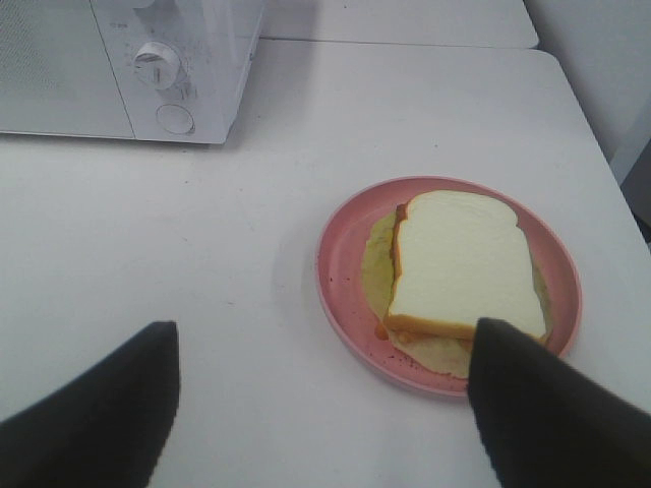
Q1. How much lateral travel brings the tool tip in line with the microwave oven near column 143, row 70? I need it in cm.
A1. 15.1 cm left

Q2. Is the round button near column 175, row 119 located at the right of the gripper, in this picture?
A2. no

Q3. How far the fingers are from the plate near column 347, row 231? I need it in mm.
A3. 332 mm

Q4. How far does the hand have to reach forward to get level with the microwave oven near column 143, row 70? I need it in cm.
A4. 36.7 cm

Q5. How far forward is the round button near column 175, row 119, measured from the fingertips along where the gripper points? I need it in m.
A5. 0.411 m

